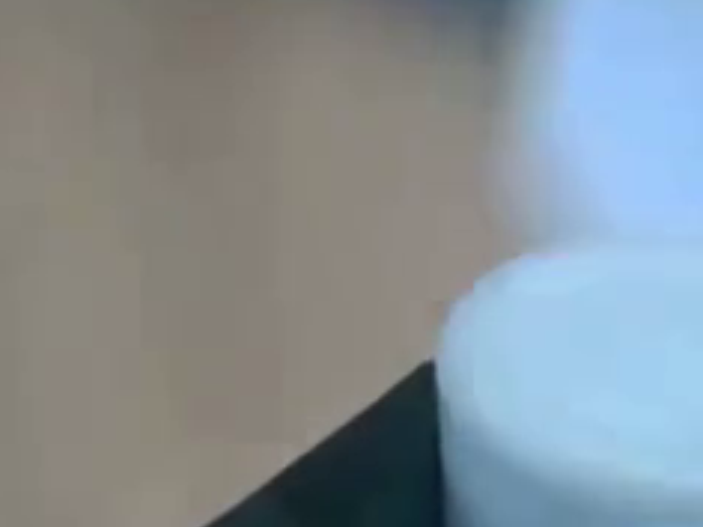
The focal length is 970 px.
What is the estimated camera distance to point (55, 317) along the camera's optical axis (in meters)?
0.381

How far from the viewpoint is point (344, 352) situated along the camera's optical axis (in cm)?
37.7

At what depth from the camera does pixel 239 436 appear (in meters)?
0.362

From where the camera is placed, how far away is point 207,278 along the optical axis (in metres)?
0.389

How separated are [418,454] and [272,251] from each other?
31.2 centimetres

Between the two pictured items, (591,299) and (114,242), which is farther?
(114,242)

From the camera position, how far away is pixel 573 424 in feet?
0.248

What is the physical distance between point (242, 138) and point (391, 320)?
0.102 m

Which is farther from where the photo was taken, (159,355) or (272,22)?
(272,22)

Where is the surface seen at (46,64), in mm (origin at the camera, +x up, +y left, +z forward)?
(83, 125, 431)

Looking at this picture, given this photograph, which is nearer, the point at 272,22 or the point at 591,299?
the point at 591,299

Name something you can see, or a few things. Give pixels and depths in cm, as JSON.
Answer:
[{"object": "small white bottle", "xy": [671, 507], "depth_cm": 6.9}]

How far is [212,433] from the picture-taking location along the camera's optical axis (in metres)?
0.362

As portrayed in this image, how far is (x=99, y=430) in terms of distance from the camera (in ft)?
1.189

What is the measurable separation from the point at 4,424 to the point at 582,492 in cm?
32.4

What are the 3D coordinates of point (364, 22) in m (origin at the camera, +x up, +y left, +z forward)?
(0.110, -0.007, 0.448)

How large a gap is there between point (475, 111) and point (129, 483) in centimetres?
20.8

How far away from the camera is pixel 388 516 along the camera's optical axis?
78mm
